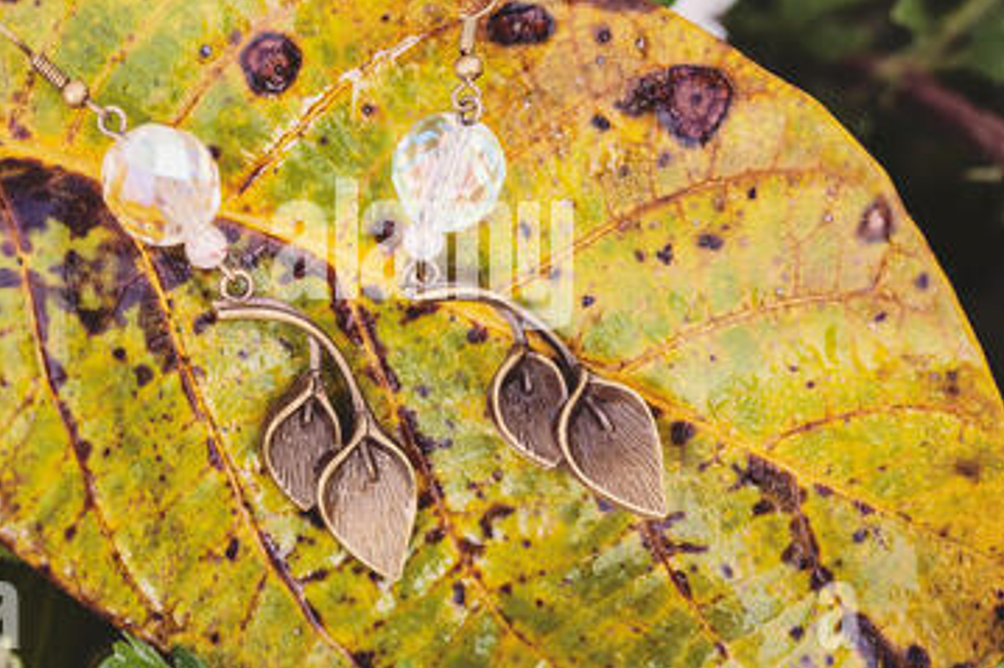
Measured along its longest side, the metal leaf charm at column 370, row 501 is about 14 millimetres.
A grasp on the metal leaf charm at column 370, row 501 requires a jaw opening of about 8 millimetres.
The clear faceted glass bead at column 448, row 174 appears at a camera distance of 145 millimetres.
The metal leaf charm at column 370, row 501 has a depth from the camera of 150 millimetres.
